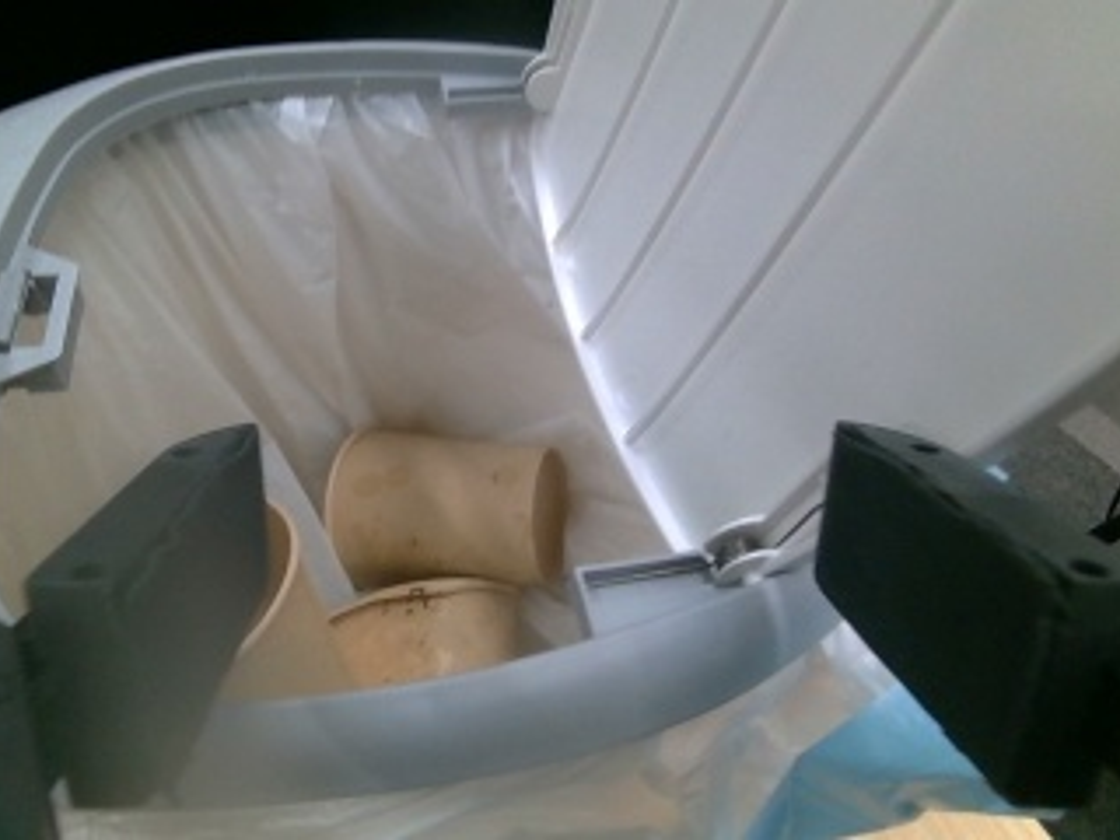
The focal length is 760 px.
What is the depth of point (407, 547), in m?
0.291
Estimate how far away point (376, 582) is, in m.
0.298
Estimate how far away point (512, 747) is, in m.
0.105
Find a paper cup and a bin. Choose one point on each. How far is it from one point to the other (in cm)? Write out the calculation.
Paper cup: pixel (446, 509), depth ≈ 28.8 cm
Bin: pixel (708, 232), depth ≈ 14.6 cm
Difference across the image ≈ 9.0 cm
Depth difference = 28.8 − 14.6 = 14.2 cm
Total distance = √(difference across the image² + depth difference²) = √(9.0² + 14.2²) = 16.8 cm
